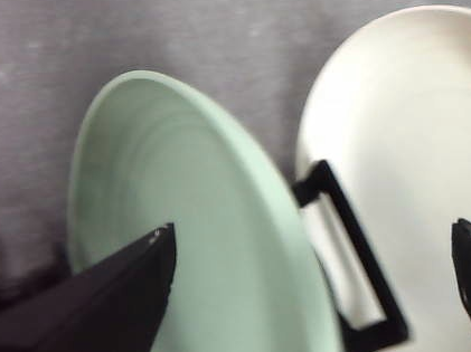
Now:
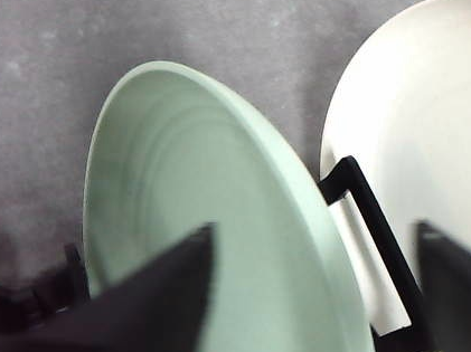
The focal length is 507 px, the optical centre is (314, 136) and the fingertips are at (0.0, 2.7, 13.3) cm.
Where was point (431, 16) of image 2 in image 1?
[395, 28]
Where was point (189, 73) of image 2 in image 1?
[169, 81]
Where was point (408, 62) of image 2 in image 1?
[376, 71]
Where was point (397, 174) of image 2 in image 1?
[370, 175]
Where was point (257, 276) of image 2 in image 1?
[233, 271]
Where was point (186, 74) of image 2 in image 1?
[166, 83]
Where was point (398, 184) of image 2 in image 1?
[372, 185]
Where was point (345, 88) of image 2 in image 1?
[317, 96]
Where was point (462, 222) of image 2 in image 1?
[430, 220]
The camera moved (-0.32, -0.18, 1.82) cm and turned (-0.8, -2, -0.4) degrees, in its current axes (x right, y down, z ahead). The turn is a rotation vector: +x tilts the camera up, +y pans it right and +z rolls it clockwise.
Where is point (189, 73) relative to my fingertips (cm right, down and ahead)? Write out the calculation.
Same point in image 1: (169, 81)
Lens distortion: small
With the camera's turn undone = (169, 81) rotated by (0.8, 2, 0.4) degrees = (188, 73)
Shift in x = 188 − 189 = -1 px, too small to triangulate
Depth by eye ≈ 17.5 cm
Right of the camera = (x − centre x) × depth ÷ focal length = (189 − 314) × 17.5 ÷ 507 = -4.3 cm
Down from the camera = (y − centre y) × depth ÷ focal length = (73 − 136) × 17.5 ÷ 507 = -2.2 cm
From the fingertips = (right, down, depth) − fingertips = (-4.3, -2.2, 17.5) − (0.0, 2.7, 13.3) = (-4.3, -4.9, 4.2) cm
If I closed now, would that point be between the fingertips? no
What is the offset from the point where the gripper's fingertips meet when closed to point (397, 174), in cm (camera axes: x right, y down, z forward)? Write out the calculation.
Same point in image 1: (370, 175)
Lens distortion: small
With the camera's turn undone = (370, 175) rotated by (0.8, 2, 0.4) degrees = (388, 168)
Shift in x = 388 − 397 = -9 px, too small to triangulate
Depth by eye ≈ 29.5 cm
Right of the camera = (x − centre x) × depth ÷ focal length = (397 − 314) × 29.5 ÷ 507 = 4.8 cm
Down from the camera = (y − centre y) × depth ÷ focal length = (174 − 136) × 29.5 ÷ 507 = 2.2 cm
From the fingertips = (right, down, depth) − fingertips = (4.8, 2.2, 29.5) − (0.0, 2.7, 13.3) = (4.8, -0.5, 16.2) cm
If I closed now, would that point be between the fingertips? no
